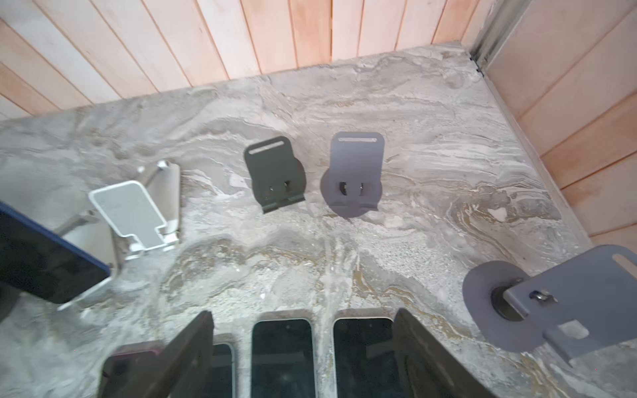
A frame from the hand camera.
Would the gripper still be short of the dark phone @ <45, 267> after advancing 6 centimetres in the direction it points?
yes
I'd like the distance from the camera to the grey stand @ <523, 310>.
approximately 19.6 centimetres
Looking at the image, is the dark phone @ <45, 267> situated on the gripper's left or right?
left
What is the lateral distance, with direction, from the gripper tips to the grey stand @ <523, 310>?
19.6 centimetres right
